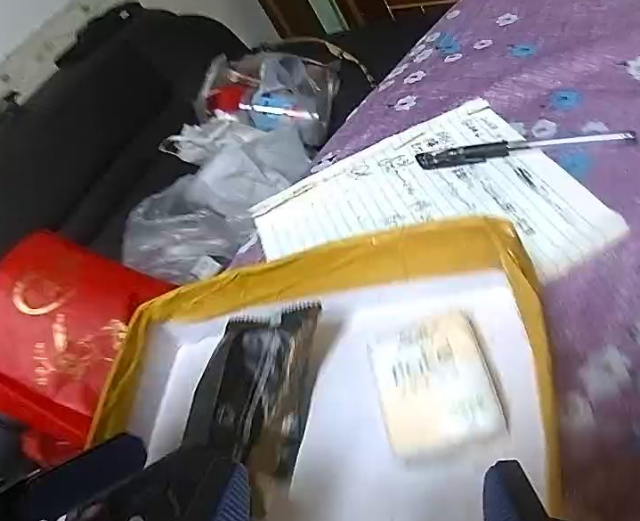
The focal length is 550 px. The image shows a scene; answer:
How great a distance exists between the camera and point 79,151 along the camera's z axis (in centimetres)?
108.2

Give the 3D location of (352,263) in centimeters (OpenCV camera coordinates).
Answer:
(1.6, 0.1, 27.3)

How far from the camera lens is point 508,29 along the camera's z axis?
45.7cm

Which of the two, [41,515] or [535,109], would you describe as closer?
[41,515]

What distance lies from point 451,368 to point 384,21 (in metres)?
1.182

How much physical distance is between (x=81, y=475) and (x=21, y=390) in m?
0.598

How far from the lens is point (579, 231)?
0.859ft

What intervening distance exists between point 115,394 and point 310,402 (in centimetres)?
11.4

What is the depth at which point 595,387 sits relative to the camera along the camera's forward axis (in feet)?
0.669

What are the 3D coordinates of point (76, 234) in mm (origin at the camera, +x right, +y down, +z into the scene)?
(-496, -63, 1043)

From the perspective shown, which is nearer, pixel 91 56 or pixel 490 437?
pixel 490 437

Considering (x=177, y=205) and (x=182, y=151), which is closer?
(x=177, y=205)

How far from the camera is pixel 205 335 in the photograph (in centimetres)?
32.5

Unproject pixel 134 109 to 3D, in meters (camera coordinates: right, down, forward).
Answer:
(-0.417, -0.346, 1.158)

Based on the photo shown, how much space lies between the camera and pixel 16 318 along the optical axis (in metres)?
0.657

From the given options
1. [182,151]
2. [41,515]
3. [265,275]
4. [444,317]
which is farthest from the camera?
[182,151]

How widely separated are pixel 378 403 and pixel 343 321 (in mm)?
53

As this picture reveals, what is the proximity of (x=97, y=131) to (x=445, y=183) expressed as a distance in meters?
0.983

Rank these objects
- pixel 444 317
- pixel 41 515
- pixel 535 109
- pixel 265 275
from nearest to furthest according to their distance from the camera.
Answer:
pixel 41 515 < pixel 444 317 < pixel 265 275 < pixel 535 109

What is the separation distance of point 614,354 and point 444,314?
0.257 ft

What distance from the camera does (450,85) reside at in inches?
16.54

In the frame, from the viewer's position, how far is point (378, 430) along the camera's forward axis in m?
0.236

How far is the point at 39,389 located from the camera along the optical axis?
25.97 inches
